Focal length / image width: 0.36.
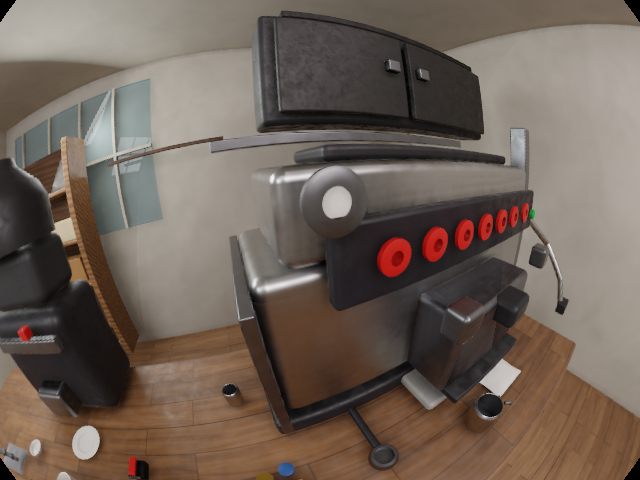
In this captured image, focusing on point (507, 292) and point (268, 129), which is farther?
point (268, 129)

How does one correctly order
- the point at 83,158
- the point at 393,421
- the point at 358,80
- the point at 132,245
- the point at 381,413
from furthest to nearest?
the point at 132,245 > the point at 83,158 > the point at 358,80 > the point at 381,413 > the point at 393,421

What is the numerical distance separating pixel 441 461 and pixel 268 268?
75.0 cm

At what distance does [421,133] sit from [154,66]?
2.425 m

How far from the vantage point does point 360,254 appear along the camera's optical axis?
0.416m

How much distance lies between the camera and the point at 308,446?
1.696 ft

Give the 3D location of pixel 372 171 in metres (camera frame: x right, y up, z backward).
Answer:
(0.104, 0.136, -0.443)

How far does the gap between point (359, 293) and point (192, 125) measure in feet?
7.059

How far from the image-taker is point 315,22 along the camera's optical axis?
0.660 m

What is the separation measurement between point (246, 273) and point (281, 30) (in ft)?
2.916

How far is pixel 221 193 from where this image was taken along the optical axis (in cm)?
205.0

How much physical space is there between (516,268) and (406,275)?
21.76 inches

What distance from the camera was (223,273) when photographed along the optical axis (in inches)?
89.30

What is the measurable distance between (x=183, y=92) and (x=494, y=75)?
9.561ft

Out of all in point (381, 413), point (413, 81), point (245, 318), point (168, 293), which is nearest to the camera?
point (245, 318)

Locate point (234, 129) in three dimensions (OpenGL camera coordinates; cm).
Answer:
(-80.2, 103.6, -192.0)

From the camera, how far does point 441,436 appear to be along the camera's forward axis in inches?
18.64

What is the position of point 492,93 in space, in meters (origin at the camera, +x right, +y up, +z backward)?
(1.619, 1.375, -1.455)

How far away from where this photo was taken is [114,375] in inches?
22.54

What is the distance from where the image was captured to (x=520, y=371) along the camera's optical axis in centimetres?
58.4

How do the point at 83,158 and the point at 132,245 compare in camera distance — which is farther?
the point at 132,245

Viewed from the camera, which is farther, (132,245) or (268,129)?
(132,245)

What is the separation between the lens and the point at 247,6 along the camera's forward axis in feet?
3.326
